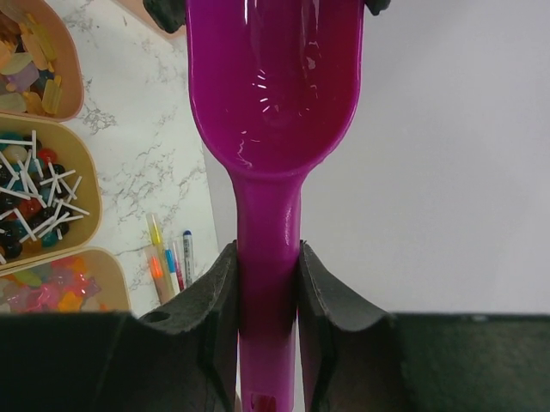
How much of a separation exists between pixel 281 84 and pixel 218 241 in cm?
52.4

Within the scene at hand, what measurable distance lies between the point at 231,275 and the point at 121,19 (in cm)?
46.0

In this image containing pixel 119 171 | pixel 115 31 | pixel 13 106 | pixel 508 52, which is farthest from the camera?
pixel 508 52

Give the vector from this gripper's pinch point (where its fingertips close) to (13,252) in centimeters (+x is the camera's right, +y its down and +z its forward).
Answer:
(-18.7, 1.3, 9.3)

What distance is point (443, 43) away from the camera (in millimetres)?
496

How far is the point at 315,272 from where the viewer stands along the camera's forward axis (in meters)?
0.11

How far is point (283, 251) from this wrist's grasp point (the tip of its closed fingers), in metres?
0.03

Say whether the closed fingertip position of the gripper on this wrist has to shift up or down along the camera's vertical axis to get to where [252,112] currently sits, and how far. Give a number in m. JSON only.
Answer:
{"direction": "up", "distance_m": 0.051}

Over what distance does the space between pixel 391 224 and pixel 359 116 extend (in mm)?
179

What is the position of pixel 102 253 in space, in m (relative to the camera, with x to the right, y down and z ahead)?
(-0.150, 0.041, 0.293)

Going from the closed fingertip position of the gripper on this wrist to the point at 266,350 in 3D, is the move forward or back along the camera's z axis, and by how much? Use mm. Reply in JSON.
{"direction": "back", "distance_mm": 26}

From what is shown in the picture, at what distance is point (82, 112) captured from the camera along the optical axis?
0.35 metres

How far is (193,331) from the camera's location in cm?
5.5

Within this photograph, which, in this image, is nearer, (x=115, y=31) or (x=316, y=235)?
(x=115, y=31)

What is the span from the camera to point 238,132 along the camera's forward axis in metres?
0.11

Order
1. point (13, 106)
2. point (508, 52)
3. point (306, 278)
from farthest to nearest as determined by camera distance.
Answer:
1. point (508, 52)
2. point (13, 106)
3. point (306, 278)

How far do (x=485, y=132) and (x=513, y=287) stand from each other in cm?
23.4

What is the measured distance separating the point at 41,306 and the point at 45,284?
0.02m

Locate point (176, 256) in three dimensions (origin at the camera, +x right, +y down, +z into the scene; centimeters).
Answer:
(-13.4, 6.9, 46.5)

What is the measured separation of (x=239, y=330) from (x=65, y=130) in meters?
0.24

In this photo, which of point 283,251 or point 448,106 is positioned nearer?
point 283,251

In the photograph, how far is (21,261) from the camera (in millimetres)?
221

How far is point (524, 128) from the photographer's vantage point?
0.48 m

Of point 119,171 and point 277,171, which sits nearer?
point 277,171

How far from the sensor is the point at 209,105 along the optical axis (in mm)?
108

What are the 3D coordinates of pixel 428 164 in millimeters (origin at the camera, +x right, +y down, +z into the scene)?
(238, -65, 513)

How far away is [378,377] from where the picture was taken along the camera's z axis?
0.04 meters
